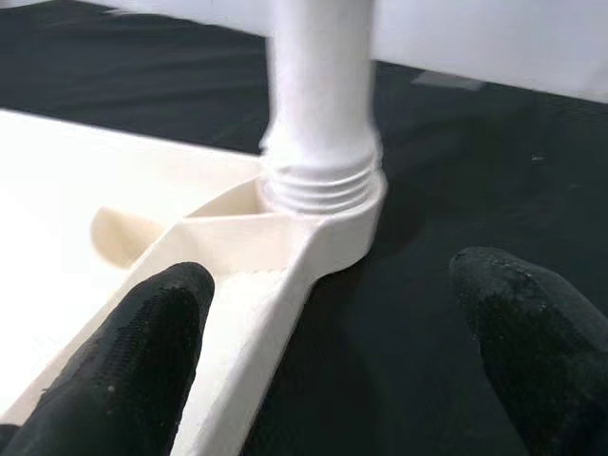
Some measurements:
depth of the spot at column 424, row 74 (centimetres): 44.4
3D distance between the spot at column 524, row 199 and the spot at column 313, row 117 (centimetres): 18.7
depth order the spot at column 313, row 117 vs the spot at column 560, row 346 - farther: spot at column 313, row 117
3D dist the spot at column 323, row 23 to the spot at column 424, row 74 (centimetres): 33.7
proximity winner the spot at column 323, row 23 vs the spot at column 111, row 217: spot at column 323, row 23
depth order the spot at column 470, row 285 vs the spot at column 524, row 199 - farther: spot at column 524, row 199
